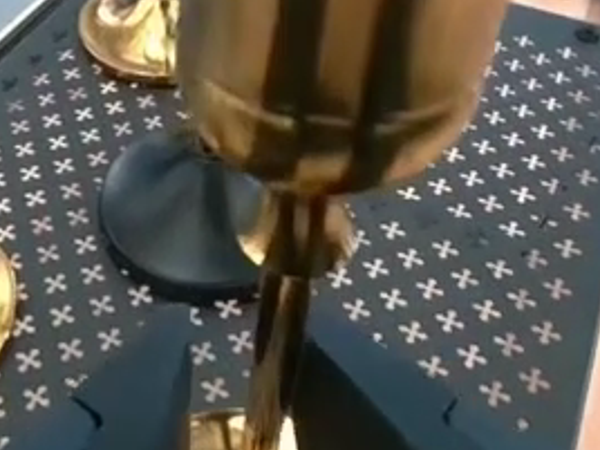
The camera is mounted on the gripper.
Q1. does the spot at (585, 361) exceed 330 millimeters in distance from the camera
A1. No.

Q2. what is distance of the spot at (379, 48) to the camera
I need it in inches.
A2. 2.3 inches.

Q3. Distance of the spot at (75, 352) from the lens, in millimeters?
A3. 198 millimeters.

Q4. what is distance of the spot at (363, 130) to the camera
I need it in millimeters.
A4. 64 millimeters.

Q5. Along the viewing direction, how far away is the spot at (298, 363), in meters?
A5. 0.095 meters.

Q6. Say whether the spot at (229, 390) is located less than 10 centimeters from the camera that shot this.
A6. No.

